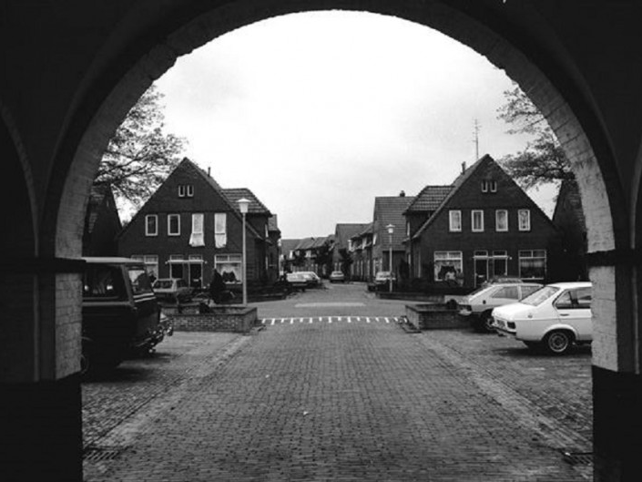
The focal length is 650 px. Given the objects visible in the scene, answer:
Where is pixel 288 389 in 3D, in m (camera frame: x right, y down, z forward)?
(-0.54, 2.43, 10.59)

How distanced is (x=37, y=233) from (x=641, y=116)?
17.3 ft

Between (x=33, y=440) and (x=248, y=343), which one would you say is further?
(x=248, y=343)

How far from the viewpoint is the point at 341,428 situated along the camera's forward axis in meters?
7.94

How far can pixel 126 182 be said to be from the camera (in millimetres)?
32939

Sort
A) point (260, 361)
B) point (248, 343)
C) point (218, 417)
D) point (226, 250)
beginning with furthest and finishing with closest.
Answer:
point (226, 250) → point (248, 343) → point (260, 361) → point (218, 417)

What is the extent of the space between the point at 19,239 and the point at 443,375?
8330 millimetres

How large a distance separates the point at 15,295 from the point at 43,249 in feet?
1.49

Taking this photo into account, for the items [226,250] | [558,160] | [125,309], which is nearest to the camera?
[125,309]

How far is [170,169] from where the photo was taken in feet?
112

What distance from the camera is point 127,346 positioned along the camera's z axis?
11671 mm

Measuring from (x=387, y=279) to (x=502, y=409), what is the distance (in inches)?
1822

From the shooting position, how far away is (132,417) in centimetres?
876

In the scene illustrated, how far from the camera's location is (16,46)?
5250 millimetres

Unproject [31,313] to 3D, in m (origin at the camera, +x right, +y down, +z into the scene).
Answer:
(-2.51, 0.63, 5.63)

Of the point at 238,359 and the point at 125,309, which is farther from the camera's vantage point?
the point at 238,359

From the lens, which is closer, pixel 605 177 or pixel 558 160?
pixel 605 177

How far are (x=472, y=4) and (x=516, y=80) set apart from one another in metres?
1.03

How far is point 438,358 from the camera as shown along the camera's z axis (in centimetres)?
1418

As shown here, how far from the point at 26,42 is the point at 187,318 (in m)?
16.5

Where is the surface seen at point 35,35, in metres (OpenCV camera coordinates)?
(-2.32, -1.67, 5.28)

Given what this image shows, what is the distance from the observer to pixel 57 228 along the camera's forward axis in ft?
18.9

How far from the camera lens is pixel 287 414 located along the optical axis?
8.77 meters
